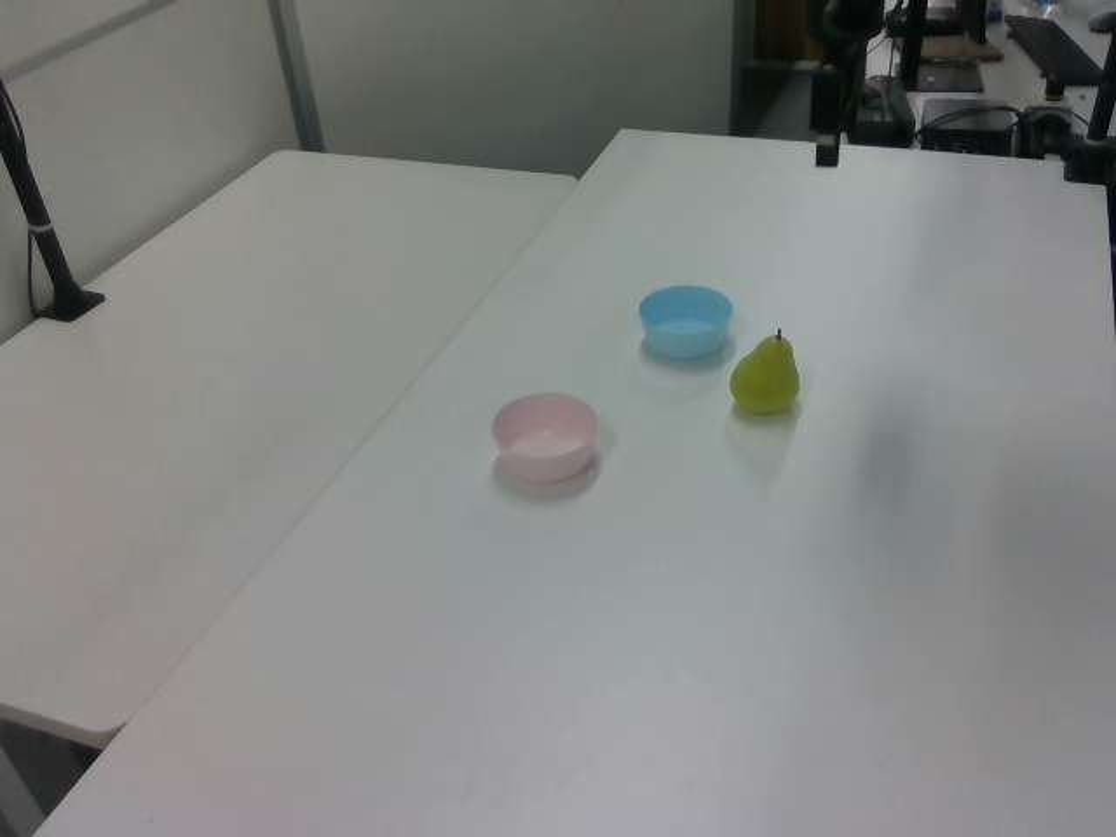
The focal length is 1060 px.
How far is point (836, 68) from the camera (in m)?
0.973
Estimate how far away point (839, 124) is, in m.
0.999
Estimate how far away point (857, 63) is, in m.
1.010
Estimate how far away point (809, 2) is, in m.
0.988
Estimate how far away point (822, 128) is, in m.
1.001
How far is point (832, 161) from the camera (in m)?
1.034
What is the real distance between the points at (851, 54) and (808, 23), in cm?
5.3
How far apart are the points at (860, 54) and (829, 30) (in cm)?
6.2
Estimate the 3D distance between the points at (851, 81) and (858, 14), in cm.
6.3
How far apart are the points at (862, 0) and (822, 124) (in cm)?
11.2
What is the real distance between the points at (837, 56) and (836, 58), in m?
0.002
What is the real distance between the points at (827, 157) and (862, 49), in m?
0.132
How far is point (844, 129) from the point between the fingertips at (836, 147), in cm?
4.3
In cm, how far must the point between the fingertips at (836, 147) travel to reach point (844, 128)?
4.4
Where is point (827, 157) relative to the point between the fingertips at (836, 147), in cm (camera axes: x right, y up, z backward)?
-2.1, -2.2, 4.7
